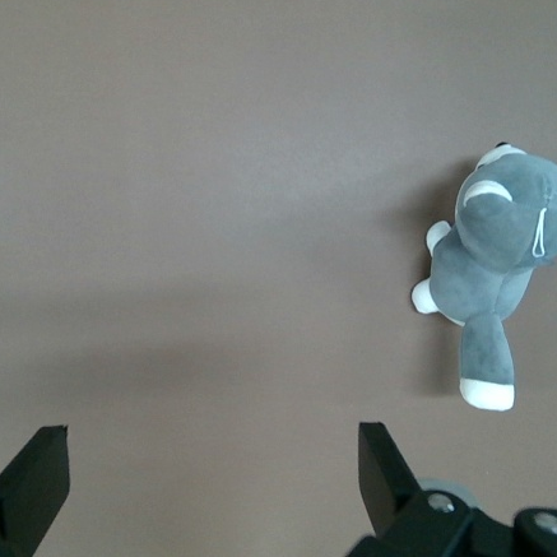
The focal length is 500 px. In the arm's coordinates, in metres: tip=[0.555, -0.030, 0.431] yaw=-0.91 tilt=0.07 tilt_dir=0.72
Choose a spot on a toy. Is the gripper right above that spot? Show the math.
Toy: at (521, 209)
Going straight down, the gripper lands at: (236, 285)
Gap right in the image ≈ 0.264 m
Gap up in the image ≈ 0.081 m
Image right, in the arm's axes = (cos(yaw), sin(yaw)) = (cos(-0.91), sin(-0.91)) = (0.614, -0.790)
Image up, in the arm's axes = (-sin(yaw), cos(yaw)) = (0.790, 0.614)
Move = gap right * image right + gap up * image up = 0.264 * (0.614, -0.790) + 0.081 * (0.790, 0.614) = (0.226, -0.159) m
New position = tip + move = (0.555, -0.030) + (0.226, -0.159) = (0.781, -0.189) m
Length of the move = sqrt(0.226^2 + (-0.159)^2) = 0.276 m
Lined up (within 0.02 m)? 0.276 >= 0.02, so no
